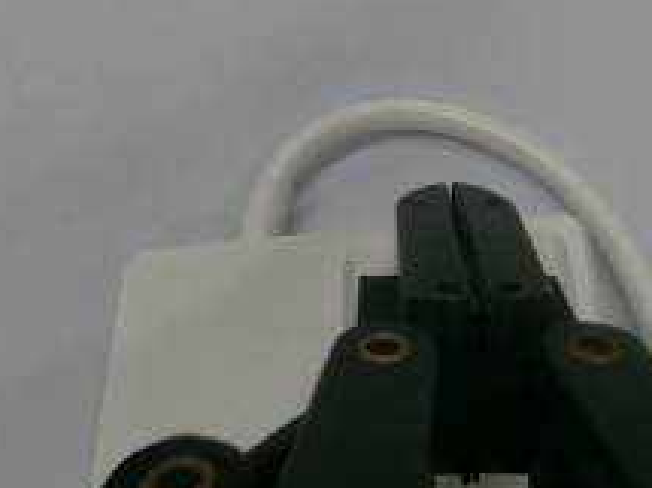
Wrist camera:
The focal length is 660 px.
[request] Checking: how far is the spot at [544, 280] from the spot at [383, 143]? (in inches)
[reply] 3.2 inches
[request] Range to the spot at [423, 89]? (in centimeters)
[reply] 16.1 centimeters
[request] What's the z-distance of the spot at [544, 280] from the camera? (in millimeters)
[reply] 80 millimeters
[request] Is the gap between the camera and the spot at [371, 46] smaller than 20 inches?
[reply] yep
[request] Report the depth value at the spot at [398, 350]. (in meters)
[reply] 0.074 meters
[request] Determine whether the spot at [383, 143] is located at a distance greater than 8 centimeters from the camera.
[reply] yep
